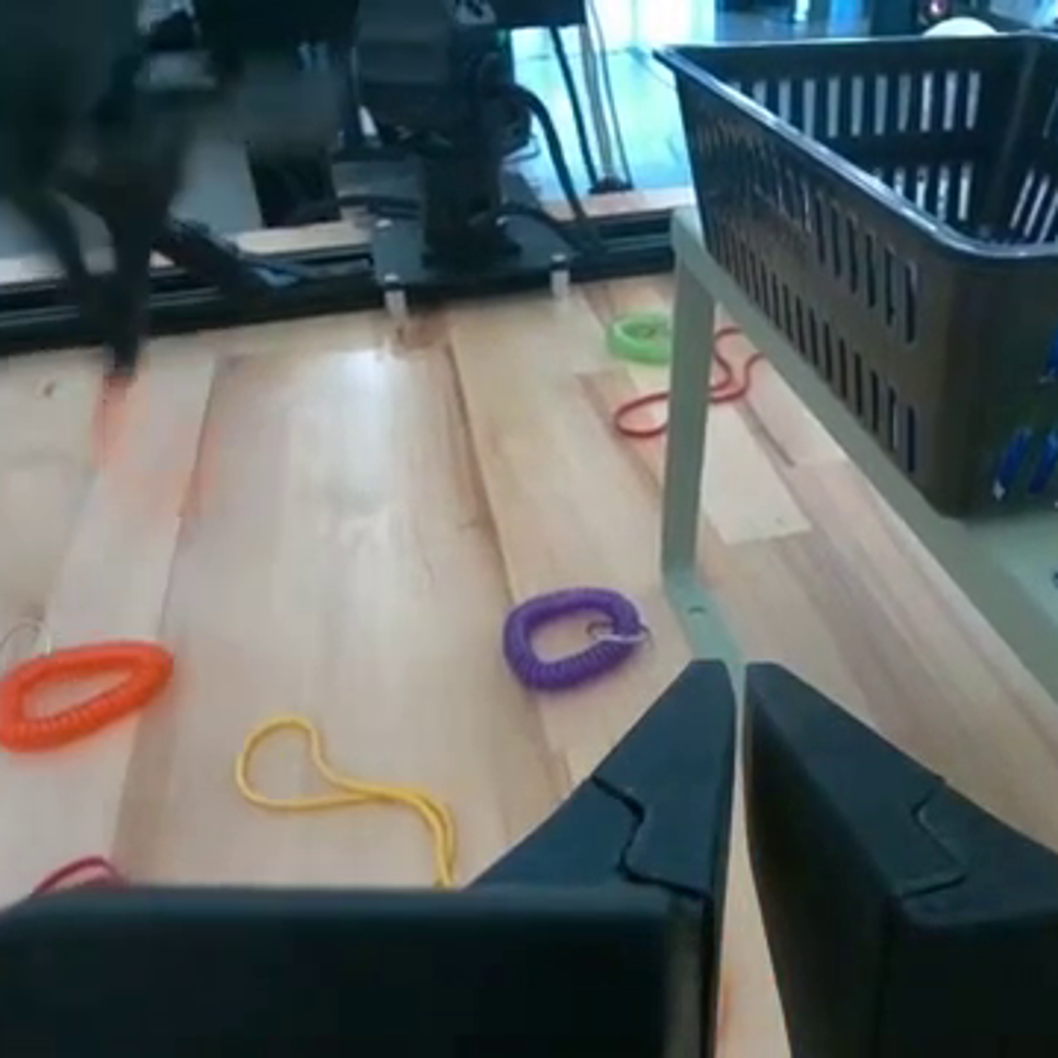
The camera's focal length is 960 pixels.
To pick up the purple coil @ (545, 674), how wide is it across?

About 53 millimeters across.

